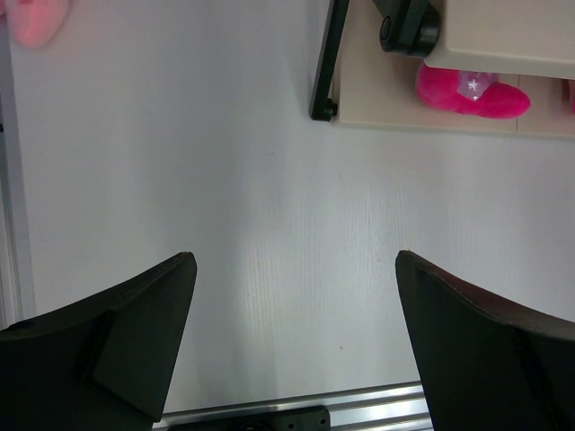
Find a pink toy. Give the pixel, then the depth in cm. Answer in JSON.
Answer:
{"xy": [36, 22], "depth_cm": 33.2}

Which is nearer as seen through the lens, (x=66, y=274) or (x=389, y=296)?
(x=66, y=274)

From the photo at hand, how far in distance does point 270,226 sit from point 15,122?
0.297m

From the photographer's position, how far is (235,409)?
0.426m

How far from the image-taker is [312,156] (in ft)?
1.376

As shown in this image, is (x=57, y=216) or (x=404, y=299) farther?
(x=57, y=216)

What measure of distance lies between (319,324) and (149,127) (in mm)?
306

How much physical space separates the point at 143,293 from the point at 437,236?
421 mm

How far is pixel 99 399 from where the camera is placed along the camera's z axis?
0.079 metres

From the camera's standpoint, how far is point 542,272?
483 mm

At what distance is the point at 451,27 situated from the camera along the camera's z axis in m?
0.193

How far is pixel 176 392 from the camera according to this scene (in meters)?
0.413

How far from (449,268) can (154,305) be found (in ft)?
1.421

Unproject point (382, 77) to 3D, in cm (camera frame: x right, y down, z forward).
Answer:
(10.3, -15.9, 40.0)

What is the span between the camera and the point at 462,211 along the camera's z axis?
45.6 centimetres

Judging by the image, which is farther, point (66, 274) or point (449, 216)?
point (449, 216)

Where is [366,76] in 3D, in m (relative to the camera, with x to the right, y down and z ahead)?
(0.084, -0.159, 0.397)

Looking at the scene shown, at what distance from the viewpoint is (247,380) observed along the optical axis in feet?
1.398
